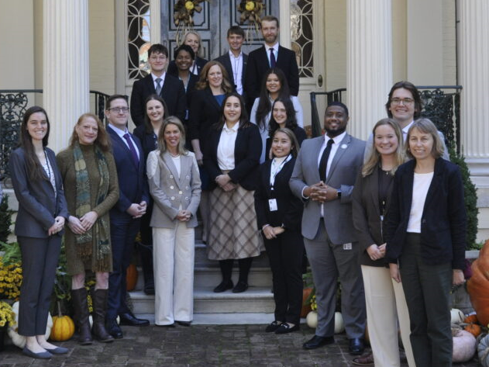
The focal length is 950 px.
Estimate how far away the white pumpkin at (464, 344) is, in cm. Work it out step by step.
Edges: (464, 329), (464, 362)
True size ≈ 25.3 cm
Apparent size = 362 - 329 = 33 px
Depth = focal length · true size / apparent size = 950 · 25.3 / 33 = 728.3 cm
